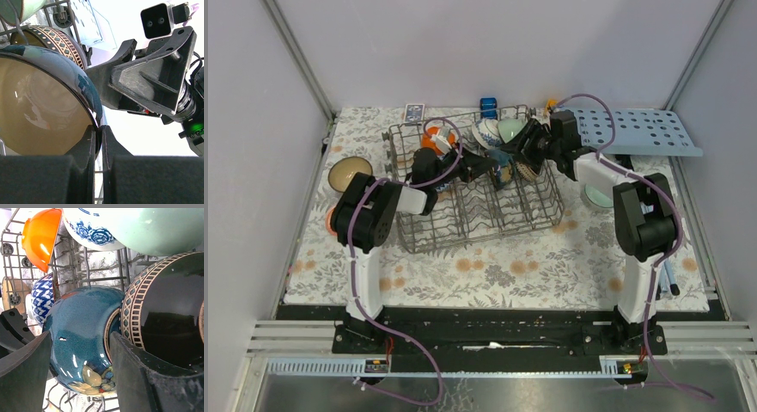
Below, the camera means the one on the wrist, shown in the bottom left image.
fingertip distance (the dark brown patterned bowl at <179, 301>) - 0.08 metres
fingertip proximity winner the orange bowl at <41, 235> vs the blue-and-white bowl at <41, 297> - The blue-and-white bowl
distance from fingertips to the pale green bowl at <154, 225> - 0.10 metres
